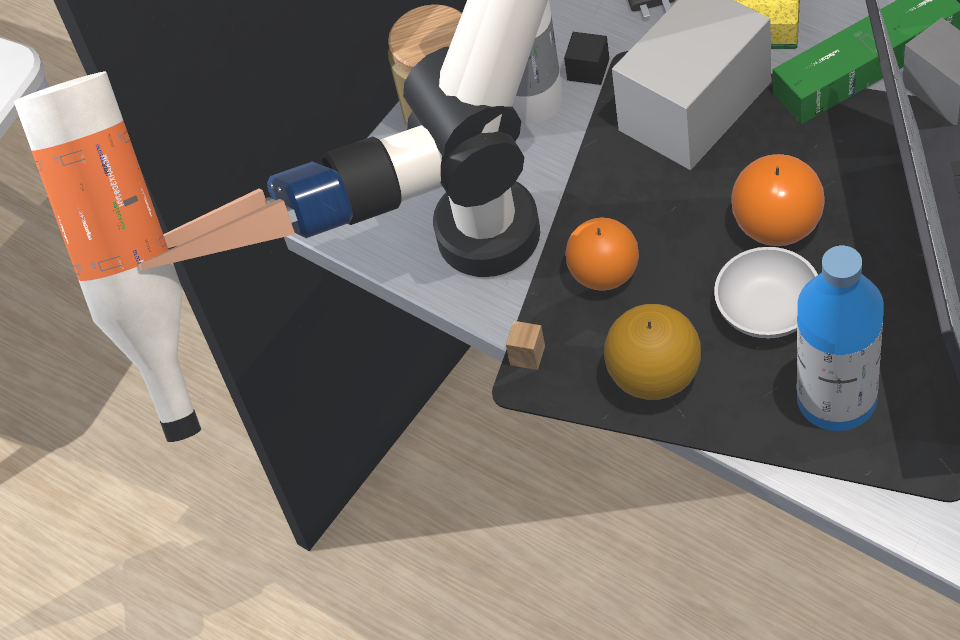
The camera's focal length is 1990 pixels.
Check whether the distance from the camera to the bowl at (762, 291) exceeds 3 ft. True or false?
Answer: true
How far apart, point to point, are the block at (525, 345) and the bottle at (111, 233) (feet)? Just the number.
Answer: 1.2
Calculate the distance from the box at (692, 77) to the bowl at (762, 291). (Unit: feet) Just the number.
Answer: 0.7
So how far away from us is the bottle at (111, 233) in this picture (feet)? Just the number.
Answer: 5.1
